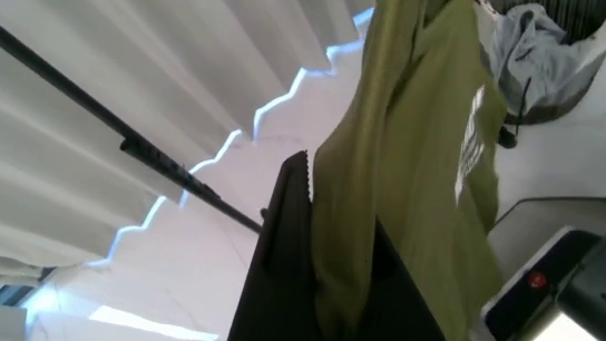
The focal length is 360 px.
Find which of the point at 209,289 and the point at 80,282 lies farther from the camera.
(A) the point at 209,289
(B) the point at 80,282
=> B
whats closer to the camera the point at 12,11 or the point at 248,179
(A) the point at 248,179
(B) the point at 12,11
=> B
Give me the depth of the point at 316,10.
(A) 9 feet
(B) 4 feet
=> B
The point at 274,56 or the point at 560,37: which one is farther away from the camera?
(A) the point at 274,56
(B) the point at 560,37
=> A
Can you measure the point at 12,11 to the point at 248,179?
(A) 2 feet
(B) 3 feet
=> B
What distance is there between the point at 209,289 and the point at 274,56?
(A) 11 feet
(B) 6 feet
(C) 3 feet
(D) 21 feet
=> C
